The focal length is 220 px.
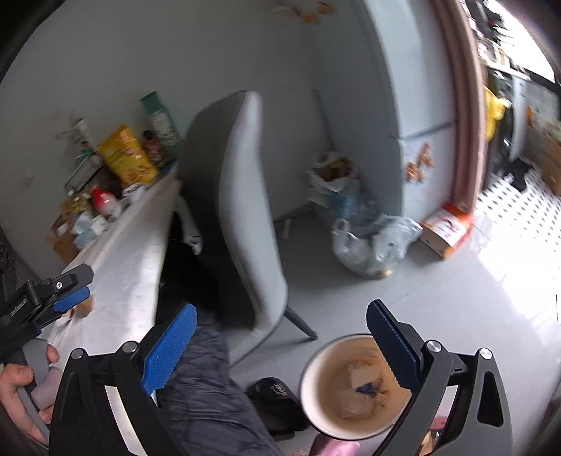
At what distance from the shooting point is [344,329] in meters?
0.807

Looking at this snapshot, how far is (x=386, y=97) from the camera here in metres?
0.527

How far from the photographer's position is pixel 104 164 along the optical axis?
75.2 centimetres

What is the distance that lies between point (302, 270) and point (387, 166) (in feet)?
2.110

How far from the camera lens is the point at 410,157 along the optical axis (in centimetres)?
65.3

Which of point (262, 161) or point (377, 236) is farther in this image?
point (262, 161)

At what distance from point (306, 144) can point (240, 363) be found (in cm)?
113.9

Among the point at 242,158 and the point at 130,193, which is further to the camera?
the point at 130,193

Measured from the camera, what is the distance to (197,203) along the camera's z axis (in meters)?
0.621

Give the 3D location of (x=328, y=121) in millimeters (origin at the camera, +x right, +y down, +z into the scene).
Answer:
(252, -632, 1004)

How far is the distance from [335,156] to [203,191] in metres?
0.743

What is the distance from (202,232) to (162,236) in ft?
1.080

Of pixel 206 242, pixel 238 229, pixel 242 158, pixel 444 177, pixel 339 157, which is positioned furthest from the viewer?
pixel 339 157

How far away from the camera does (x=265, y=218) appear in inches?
16.64

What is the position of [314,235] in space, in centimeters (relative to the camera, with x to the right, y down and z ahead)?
(19.2, -2.7, 122.4)

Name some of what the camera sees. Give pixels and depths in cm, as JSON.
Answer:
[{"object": "floor", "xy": [438, 298], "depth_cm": 71.7}, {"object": "bin", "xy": [351, 388], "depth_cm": 49.2}, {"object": "fridge", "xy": [403, 88], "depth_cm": 48.2}]

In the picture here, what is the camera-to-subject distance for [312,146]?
1.093 metres

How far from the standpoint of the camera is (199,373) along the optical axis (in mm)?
275
